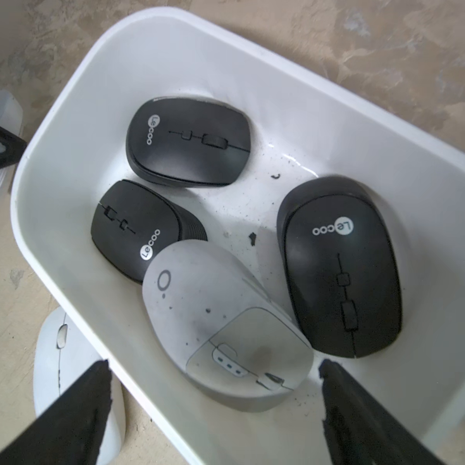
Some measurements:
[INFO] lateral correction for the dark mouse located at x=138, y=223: left
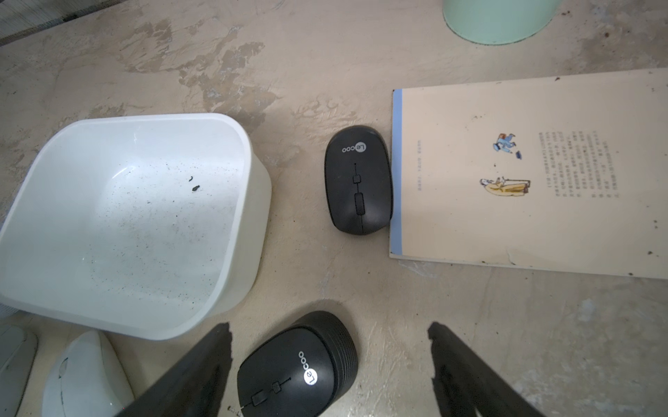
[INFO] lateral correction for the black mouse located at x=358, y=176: right
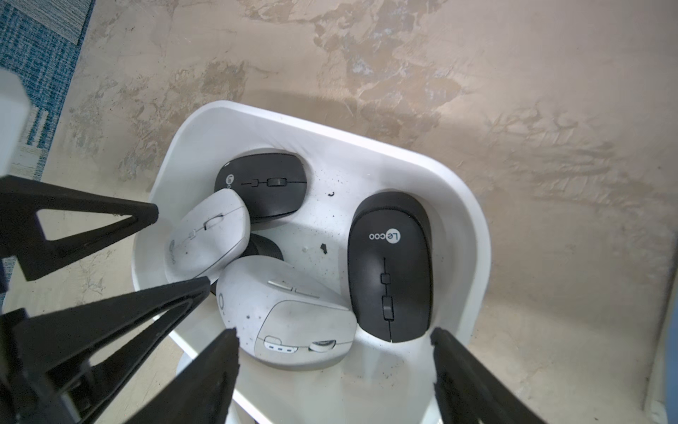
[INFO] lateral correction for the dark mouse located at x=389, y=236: right
